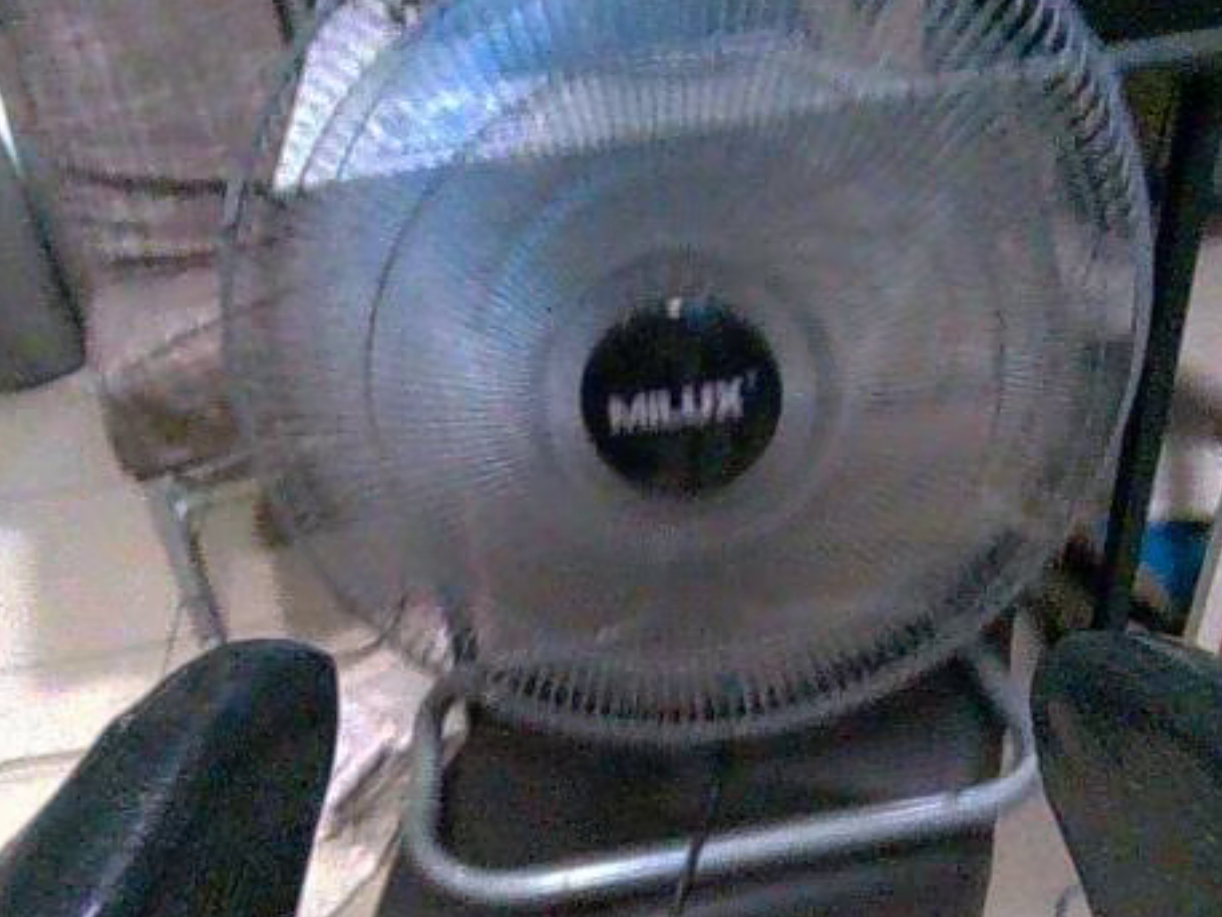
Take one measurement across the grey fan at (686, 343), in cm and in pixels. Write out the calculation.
Actual size ≈ 42.0 cm
Opposite edges: (231, 343), (1137, 343)
Apparent size = 1137 - 231 = 906 px
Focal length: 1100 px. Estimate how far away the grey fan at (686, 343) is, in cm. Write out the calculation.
Depth = focal length × actual size / apparent size = 1100 × 42.0 / 906 = 51.0 cm
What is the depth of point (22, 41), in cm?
126.2
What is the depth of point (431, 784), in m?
0.689
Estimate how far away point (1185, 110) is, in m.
0.726
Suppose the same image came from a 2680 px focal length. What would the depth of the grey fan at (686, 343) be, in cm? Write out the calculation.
Depth = focal length × actual size / apparent size = 2680 × 42.0 / 906 = 124.2 cm
